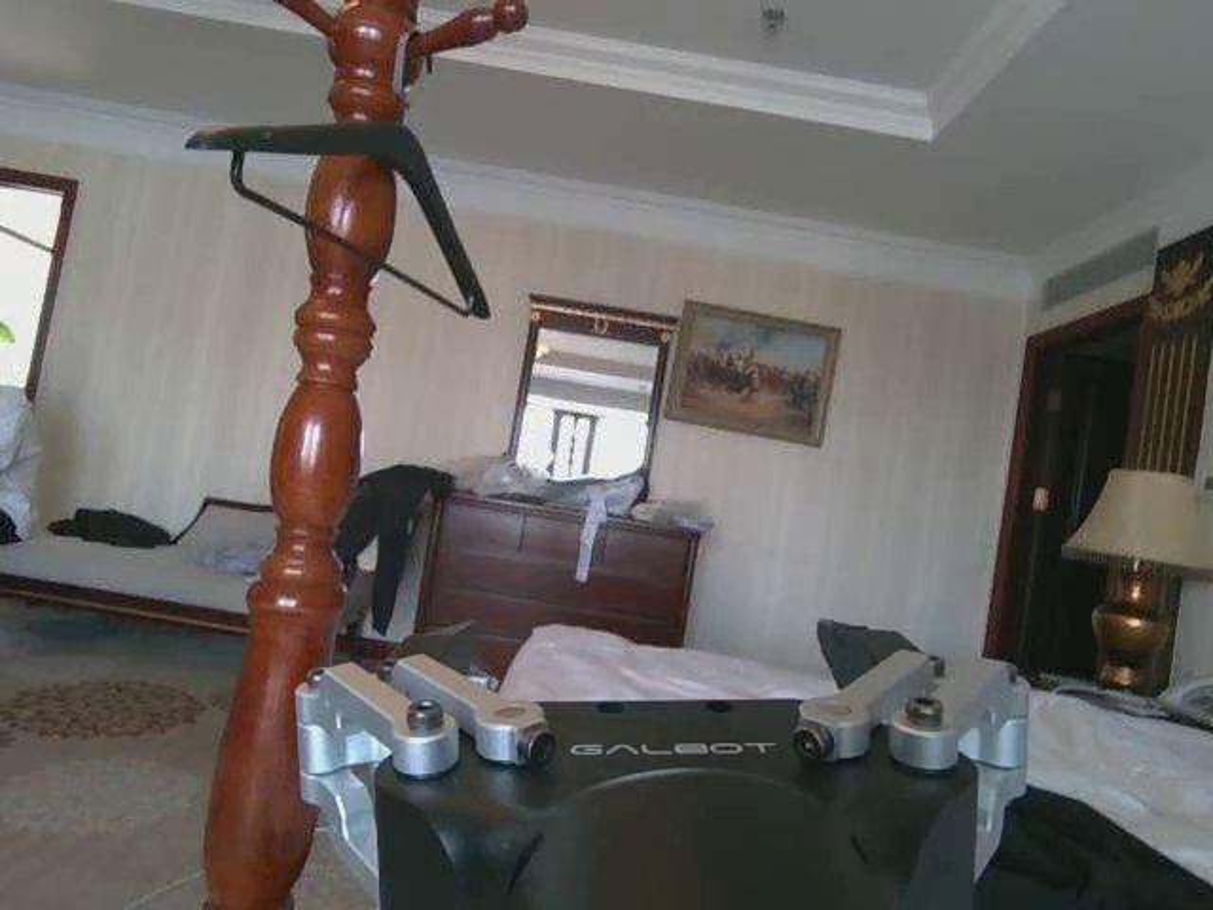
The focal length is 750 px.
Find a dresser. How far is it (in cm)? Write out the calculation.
Pixel: (499, 558)
Endpoints: (422, 576), (685, 616)
Size in the image = sqrt((685 - 422)^2 + (616 - 576)^2) = 266 px
True size ≈ 115.4 cm
Distance = focal length * true size / size in the image = 750 * 115.4 / 266 = 325.4 cm
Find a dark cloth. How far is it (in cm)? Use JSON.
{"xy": [103, 526], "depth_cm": 345.4}
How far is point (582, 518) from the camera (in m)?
3.251
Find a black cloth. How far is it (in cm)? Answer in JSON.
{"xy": [385, 503], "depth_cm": 291.5}
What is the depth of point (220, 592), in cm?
294.0
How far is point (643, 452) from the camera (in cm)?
371.7
